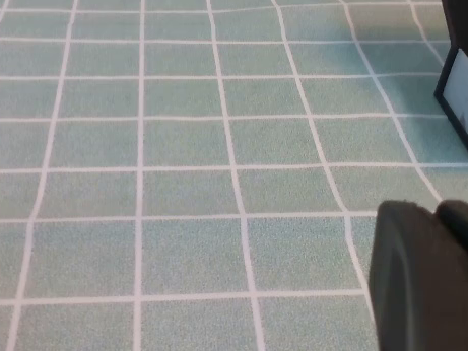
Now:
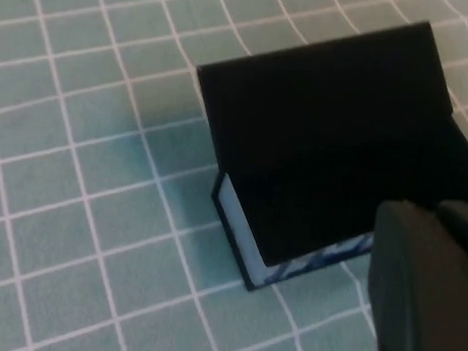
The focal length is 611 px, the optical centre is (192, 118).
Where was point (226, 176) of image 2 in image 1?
[460, 51]
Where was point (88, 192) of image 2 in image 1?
[300, 73]
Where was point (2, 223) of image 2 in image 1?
[215, 80]
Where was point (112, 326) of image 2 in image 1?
[320, 168]
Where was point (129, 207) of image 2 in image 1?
[342, 88]
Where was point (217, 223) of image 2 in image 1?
[442, 116]
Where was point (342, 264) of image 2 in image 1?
out of view
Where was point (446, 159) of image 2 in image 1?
out of view
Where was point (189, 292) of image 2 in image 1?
[409, 161]
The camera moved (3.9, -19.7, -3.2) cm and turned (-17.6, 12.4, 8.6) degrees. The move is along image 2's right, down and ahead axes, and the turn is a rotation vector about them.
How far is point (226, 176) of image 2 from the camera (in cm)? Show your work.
Match in image 1: (460, 51)
Lens distortion: small
Without the rotation = (460, 51) rotated by (17.6, -12.4, -8.6) degrees = (303, -172)
Shift in y = -172 − 176 = -348 px
Pixels from centre = -172 − 118 = -290 px
Depth = (focal length × move down − pixels from centre × move ahead) ÷ shift = (611 × (-19.7) − (-290) × (-3.2)) ÷ (-348) = (-12036.7 − 928) ÷ (-348) = -12964.7 ÷ (-348) = 37.3 cm
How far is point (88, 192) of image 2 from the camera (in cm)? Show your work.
Match in image 1: (300, 73)
Lens distortion: small
Without the rotation = (300, 73) rotated by (17.6, -12.4, -8.6) degrees = (146, -131)
Shift in y = -131 − 192 = -323 px
Pixels from centre = -131 − 118 = -249 px
Depth = (focal length × move down − pixels from centre × move ahead) ÷ shift = (611 × (-19.7) − (-249) × (-3.2)) ÷ (-323) = (-12036.7 − 796.8) ÷ (-323) = -12833.5 ÷ (-323) = 39.7 cm
